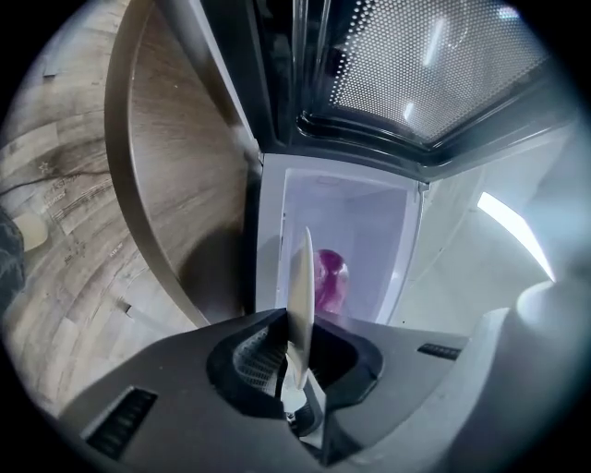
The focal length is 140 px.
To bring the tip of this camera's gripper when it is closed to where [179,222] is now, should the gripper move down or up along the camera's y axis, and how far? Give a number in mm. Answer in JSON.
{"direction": "up", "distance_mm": 61}

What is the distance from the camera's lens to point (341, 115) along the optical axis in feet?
0.29

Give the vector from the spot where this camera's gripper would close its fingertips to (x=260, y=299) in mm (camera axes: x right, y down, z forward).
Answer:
(-58, 41, 78)

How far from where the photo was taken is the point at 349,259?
1.220ft

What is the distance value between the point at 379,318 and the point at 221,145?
310 millimetres

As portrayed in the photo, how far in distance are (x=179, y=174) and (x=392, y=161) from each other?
18.6 centimetres

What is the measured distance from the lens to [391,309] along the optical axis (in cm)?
19.1

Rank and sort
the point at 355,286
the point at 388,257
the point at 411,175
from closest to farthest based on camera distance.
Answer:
the point at 411,175 < the point at 388,257 < the point at 355,286

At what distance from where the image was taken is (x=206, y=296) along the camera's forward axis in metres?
0.11

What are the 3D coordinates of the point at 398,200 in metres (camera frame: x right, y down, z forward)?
(0.154, -0.053, 0.178)

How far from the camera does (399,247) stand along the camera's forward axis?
0.17m

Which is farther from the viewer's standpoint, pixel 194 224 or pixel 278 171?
pixel 278 171

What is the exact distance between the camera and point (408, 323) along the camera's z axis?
2.29 m

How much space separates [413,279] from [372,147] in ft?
11.00

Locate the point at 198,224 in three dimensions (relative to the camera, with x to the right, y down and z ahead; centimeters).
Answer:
(-7.1, -0.8, 8.9)

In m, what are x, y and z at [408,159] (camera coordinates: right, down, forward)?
(0.118, -0.079, 0.111)

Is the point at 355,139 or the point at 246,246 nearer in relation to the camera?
the point at 355,139

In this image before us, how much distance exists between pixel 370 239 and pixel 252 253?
0.23 meters

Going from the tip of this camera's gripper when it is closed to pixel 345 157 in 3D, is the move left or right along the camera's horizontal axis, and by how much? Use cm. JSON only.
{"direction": "right", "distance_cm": 4.7}

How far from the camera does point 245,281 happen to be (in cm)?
19.2

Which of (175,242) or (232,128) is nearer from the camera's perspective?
(175,242)

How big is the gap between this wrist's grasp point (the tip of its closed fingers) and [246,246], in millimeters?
110

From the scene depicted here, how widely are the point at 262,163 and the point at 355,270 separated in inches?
12.01

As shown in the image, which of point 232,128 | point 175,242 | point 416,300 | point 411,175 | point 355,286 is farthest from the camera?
point 416,300

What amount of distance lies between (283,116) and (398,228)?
0.20 meters

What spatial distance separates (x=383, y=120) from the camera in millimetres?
86

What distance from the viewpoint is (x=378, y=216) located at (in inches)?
9.30
